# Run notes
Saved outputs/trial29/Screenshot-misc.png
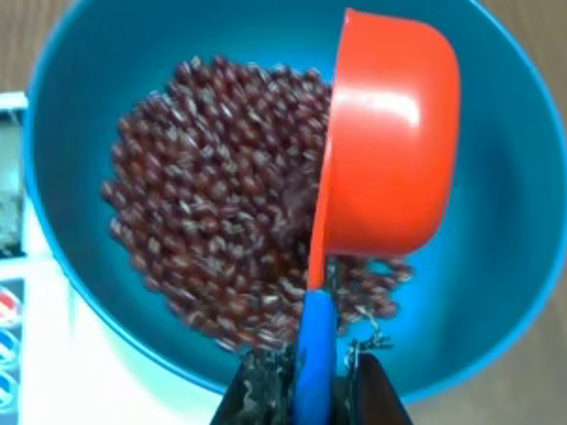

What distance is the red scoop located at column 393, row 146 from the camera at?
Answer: approximately 13.2 cm
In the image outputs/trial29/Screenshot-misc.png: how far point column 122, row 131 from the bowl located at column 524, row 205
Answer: approximately 14.5 cm
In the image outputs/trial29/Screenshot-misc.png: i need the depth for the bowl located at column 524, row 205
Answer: approximately 20.2 cm
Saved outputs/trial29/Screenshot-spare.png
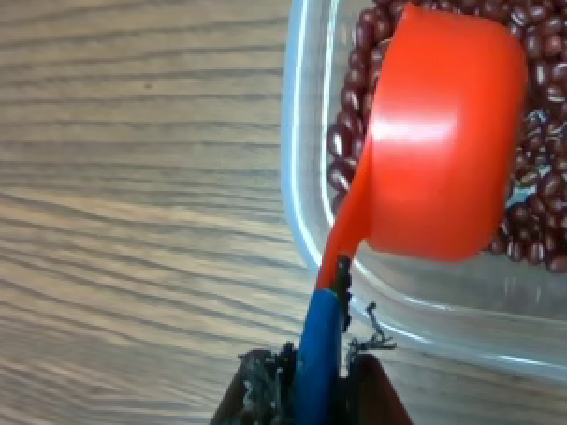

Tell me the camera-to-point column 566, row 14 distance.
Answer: approximately 15.9 cm
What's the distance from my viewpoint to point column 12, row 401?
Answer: approximately 26.1 cm
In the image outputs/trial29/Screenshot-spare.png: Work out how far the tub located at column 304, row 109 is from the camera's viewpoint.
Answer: approximately 13.9 cm
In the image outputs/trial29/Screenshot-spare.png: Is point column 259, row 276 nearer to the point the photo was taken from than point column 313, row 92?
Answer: no
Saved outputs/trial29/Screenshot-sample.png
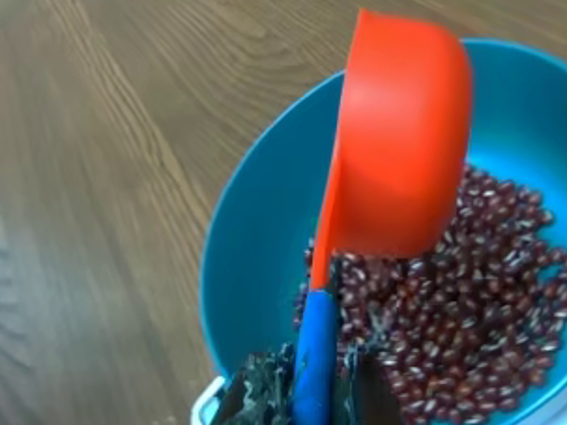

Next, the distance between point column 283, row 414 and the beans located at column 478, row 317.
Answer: approximately 17.7 cm
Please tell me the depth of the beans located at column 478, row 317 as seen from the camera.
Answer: approximately 23.5 cm
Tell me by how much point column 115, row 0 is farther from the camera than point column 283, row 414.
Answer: approximately 62.6 cm
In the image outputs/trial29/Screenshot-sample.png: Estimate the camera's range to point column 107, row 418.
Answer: approximately 37.7 cm
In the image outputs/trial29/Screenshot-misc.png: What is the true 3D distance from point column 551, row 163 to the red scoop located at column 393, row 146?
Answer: approximately 8.9 cm
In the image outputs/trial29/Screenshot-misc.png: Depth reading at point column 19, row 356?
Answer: approximately 22.3 cm
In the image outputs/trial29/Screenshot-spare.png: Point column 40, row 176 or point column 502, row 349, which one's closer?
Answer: point column 502, row 349
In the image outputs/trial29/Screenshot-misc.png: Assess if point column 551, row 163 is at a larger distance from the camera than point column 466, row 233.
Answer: no
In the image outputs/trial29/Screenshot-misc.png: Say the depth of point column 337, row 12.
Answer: approximately 24.1 cm
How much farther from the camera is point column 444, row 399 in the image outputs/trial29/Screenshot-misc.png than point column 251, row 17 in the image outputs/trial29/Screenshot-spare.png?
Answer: 4.0 cm
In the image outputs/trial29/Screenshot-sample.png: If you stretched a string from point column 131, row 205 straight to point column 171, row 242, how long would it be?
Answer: approximately 6.6 cm
